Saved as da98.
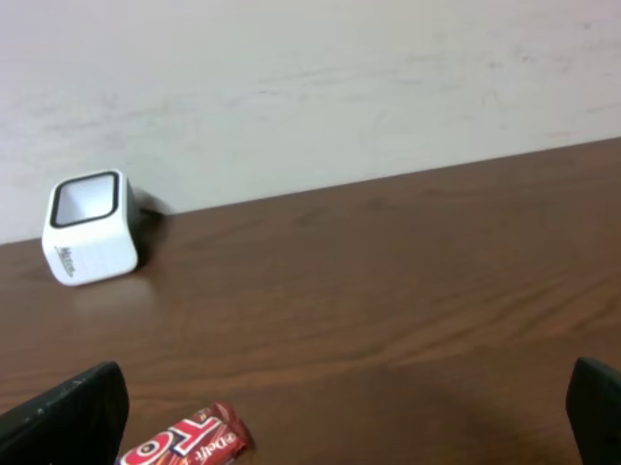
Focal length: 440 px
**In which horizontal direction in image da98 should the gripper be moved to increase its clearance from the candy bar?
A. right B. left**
A. right

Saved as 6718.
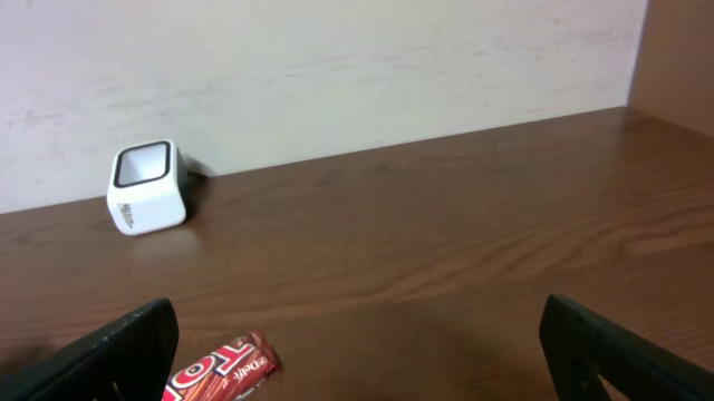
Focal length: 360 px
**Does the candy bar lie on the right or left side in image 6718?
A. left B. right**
A. left

